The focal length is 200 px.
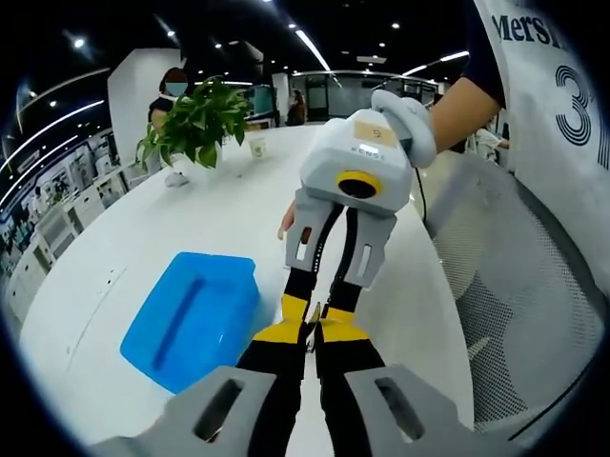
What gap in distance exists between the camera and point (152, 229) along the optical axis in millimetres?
390

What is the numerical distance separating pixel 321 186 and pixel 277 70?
6.616 metres

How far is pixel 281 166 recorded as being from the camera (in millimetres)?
656

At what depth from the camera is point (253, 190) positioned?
0.507 m

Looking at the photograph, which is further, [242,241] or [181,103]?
[181,103]

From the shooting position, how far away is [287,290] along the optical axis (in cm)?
15.1

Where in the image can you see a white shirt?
(534,162)

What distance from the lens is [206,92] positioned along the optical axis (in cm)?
44.9

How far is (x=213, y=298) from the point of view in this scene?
23.5cm

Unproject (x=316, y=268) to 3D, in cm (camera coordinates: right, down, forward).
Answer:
(0.7, 3.1, 15.6)

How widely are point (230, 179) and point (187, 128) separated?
22.3cm

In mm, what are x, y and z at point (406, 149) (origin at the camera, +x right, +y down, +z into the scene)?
(64, -52, 112)

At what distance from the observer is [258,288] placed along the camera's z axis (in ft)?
0.827

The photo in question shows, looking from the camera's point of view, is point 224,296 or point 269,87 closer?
point 224,296

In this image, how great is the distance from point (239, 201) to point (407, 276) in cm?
39.2

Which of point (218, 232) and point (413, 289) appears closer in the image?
point (413, 289)

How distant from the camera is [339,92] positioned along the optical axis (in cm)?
508.3

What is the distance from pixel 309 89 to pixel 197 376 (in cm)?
673.3
